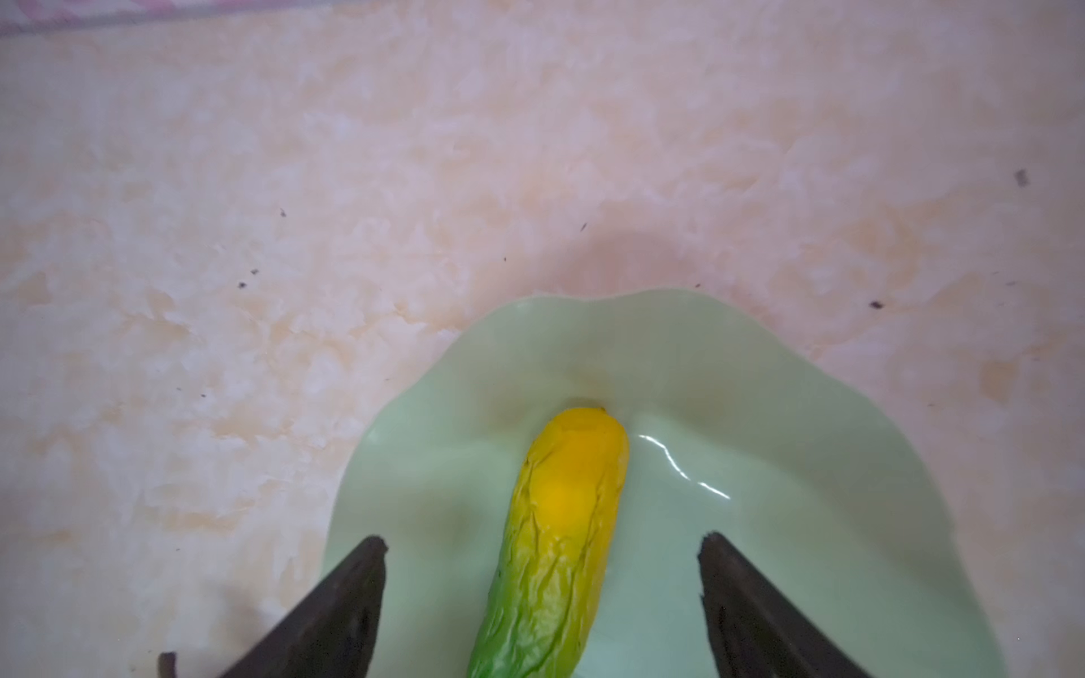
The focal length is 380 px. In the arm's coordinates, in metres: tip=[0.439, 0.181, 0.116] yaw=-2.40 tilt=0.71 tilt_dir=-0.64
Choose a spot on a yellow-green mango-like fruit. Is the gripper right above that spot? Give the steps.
Yellow-green mango-like fruit: at (563, 507)
Spot straight below the gripper: (559, 510)
Error right in the picture: about 0.002 m
Error up in the picture: about 0.001 m
Picture right, in the arm's axes = (cos(yaw), sin(yaw)) = (cos(-2.40), sin(-2.40)) = (-0.737, -0.675)
Picture up, in the arm's axes = (-sin(yaw), cos(yaw)) = (0.675, -0.737)
Move = error right * picture right + error up * picture up = 0.002 * (-0.737, -0.675) + 0.001 * (0.675, -0.737) = (-0.001, -0.002) m
Target = tip + move = (0.439, 0.181) + (-0.001, -0.002) = (0.438, 0.179) m
Distance to move = sqrt((-0.001)^2 + (-0.002)^2) = 0.002 m
Lined up (within 0.02 m)? 0.002 < 0.02, so yes
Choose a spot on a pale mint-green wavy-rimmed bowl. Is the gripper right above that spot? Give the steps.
Pale mint-green wavy-rimmed bowl: at (766, 455)
Spot straight below the gripper: (559, 510)
Error right in the picture: about 0.082 m
Error up in the picture: about 0.018 m
Picture right, in the arm's axes = (cos(yaw), sin(yaw)) = (cos(-2.40), sin(-2.40)) = (-0.737, -0.675)
Picture up, in the arm's axes = (-sin(yaw), cos(yaw)) = (0.675, -0.737)
Move = error right * picture right + error up * picture up = 0.082 * (-0.737, -0.675) + 0.018 * (0.675, -0.737) = (-0.048, -0.069) m
Target = tip + move = (0.439, 0.181) + (-0.048, -0.069) = (0.391, 0.112) m
Distance to move = sqrt((-0.048)^2 + (-0.069)^2) = 0.084 m
Lined up (within 0.02 m)? 0.084 >= 0.02, so no
